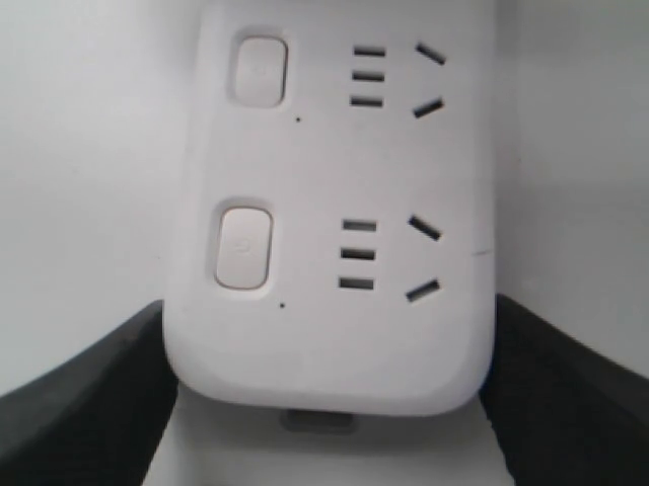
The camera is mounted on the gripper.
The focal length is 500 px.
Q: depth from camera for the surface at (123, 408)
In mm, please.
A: 78 millimetres
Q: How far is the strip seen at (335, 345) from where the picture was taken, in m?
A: 0.098 metres
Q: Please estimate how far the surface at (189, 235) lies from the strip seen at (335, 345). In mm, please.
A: 37 millimetres
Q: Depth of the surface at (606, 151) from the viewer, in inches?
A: 5.9 inches
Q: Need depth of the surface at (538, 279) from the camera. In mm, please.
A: 141 millimetres
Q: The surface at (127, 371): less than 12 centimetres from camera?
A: yes
